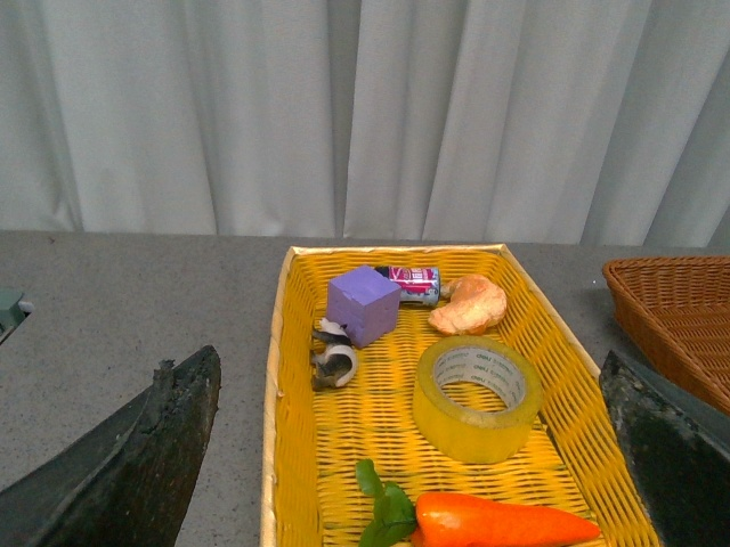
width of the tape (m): 0.101
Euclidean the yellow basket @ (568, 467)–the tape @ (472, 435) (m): 0.096
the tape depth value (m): 0.367
